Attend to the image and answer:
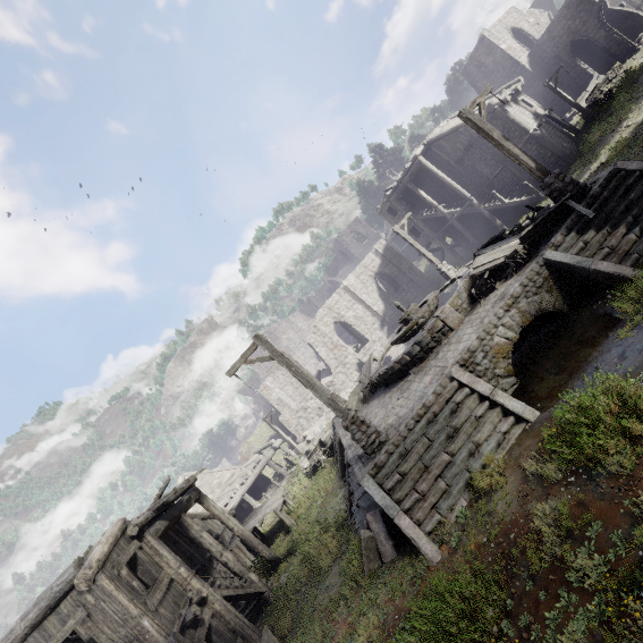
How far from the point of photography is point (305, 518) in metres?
17.4

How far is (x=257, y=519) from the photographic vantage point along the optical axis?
701 inches

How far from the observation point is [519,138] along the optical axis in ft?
81.8

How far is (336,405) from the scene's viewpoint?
10420 mm

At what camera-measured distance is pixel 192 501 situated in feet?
47.5

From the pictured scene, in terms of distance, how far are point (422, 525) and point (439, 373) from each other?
4.10 m

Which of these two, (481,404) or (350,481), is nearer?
(481,404)

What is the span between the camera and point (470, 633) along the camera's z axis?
230 inches

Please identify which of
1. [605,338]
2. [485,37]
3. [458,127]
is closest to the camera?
[605,338]

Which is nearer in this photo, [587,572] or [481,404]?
[587,572]

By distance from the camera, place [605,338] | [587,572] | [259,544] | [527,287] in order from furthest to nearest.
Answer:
[259,544], [527,287], [605,338], [587,572]

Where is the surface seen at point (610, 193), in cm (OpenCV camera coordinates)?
(838, -372, 1042)

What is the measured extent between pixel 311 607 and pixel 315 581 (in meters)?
0.85

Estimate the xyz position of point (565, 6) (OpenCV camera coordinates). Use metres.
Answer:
(19.76, -25.56, 28.81)

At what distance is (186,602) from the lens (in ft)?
33.5

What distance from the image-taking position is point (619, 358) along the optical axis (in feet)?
23.6

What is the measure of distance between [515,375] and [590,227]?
469cm

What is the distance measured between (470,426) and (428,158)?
1060 inches

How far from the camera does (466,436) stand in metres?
8.81

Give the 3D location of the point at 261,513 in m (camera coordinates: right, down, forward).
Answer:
(-3.09, 9.86, 18.94)

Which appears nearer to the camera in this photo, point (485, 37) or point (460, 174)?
point (460, 174)

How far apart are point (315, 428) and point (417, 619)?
28018mm

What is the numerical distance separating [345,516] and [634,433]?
10185 mm
